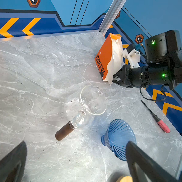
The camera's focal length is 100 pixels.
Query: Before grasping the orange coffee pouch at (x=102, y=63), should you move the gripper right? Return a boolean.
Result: True
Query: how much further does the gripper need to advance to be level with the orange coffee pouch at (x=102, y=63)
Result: About 382 mm.
